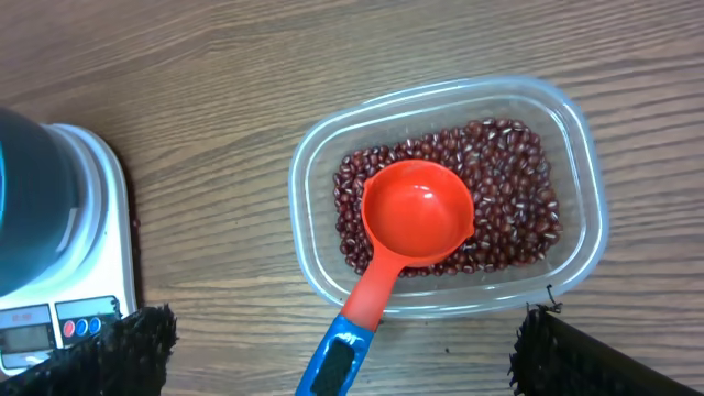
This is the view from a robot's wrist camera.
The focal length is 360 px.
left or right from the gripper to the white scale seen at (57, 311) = left
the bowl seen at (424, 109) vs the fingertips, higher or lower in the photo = higher
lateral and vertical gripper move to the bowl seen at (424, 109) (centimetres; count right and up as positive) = (4.1, 3.3)
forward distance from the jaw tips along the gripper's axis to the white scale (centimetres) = 16.6
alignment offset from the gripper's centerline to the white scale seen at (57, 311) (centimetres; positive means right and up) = (-25.7, -14.9)
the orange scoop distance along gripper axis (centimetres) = 12.9
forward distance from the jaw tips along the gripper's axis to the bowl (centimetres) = 12.9
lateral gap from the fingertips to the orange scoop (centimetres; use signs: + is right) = 4.0
